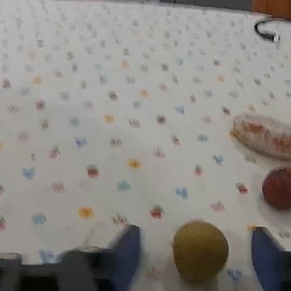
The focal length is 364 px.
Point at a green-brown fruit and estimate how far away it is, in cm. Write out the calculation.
Position in the image: (200, 250)
Edges: (173, 255), (229, 250)
Apparent size = sqrt((229 - 173)^2 + (255 - 250)^2) = 56 px
True size: about 2.5 cm
Depth = focal length * true size / apparent size = 364 * 2.5 / 56 = 16.2 cm
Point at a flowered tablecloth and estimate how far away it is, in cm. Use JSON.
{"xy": [17, 136], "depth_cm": 21.5}
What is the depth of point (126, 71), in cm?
31.3
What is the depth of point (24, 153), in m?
0.205
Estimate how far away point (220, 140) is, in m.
0.256
